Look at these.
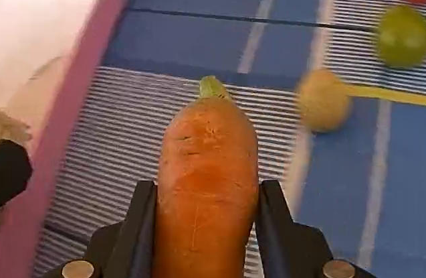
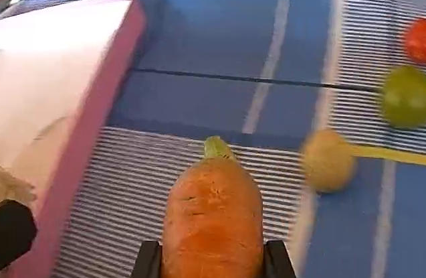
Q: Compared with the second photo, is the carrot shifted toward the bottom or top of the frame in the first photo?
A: top
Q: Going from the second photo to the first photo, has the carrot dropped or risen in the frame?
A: risen
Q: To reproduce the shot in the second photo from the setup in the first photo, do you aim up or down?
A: up
